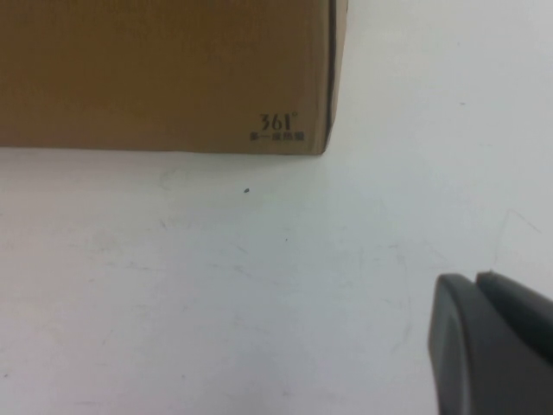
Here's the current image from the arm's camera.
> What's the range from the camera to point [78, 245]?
11.7 in
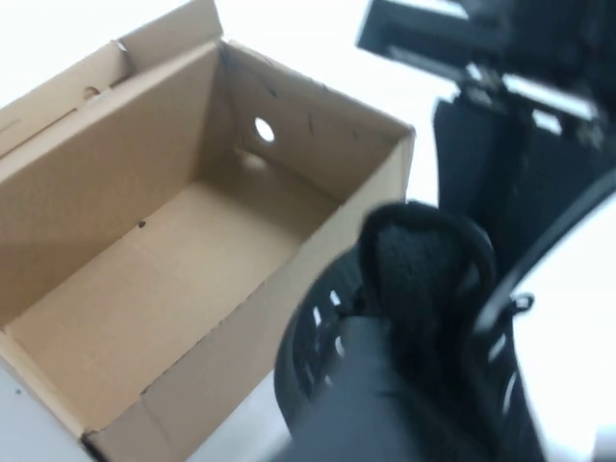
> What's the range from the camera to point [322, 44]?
29.0 in
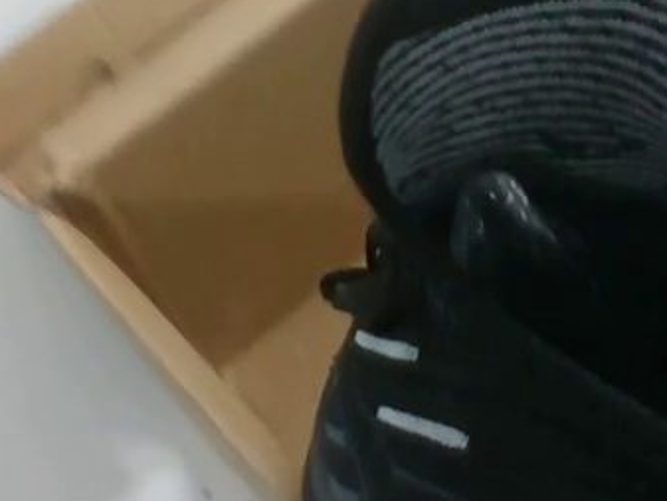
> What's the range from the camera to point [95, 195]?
16.5 in
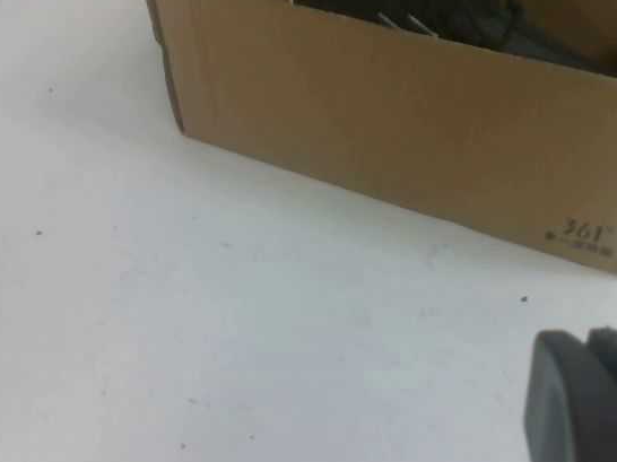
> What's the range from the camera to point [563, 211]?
13.9 in
